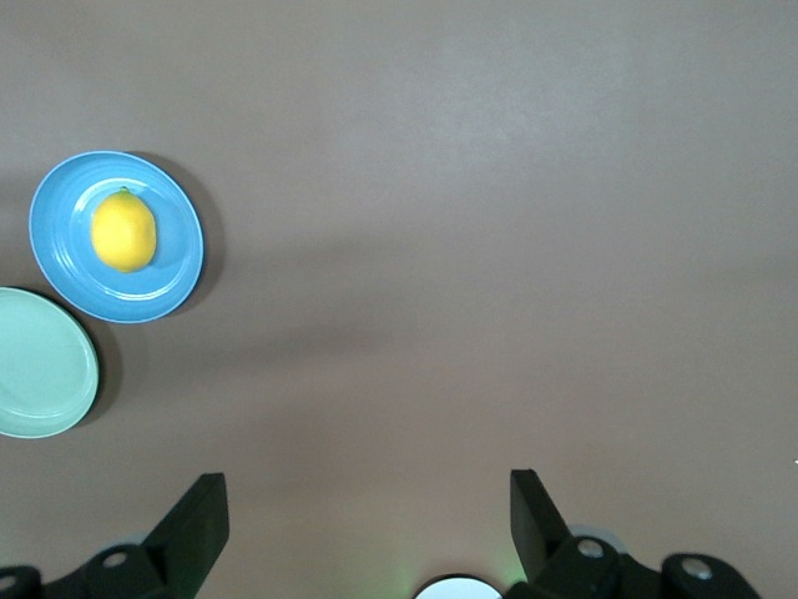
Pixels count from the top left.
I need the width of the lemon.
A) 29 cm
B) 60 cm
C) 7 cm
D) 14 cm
C
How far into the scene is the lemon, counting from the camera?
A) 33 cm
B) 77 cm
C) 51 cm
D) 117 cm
C
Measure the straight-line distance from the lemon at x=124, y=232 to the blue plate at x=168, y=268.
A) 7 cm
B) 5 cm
A
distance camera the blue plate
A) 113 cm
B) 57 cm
B
